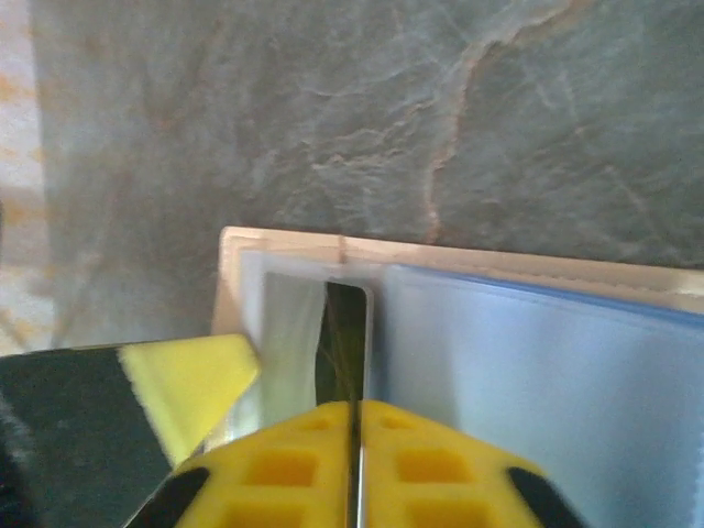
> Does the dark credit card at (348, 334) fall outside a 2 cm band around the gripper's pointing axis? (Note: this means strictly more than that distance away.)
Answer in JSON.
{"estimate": false}
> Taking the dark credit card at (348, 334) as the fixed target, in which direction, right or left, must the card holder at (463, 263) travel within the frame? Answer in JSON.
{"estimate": "left"}
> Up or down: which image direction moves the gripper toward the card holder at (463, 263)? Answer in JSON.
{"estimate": "up"}
